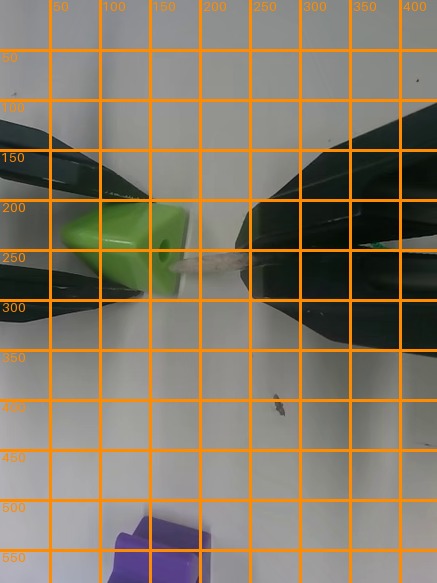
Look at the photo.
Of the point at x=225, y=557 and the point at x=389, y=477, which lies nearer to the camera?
the point at x=389, y=477

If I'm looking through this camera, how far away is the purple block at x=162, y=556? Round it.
~5 inches

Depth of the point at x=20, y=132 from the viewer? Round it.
~4 inches

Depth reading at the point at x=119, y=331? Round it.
~5 inches

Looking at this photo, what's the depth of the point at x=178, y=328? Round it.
~5 inches

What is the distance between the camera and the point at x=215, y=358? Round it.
~5 inches

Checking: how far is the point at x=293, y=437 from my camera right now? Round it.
~5 inches

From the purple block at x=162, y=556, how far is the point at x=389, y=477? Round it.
~3 inches

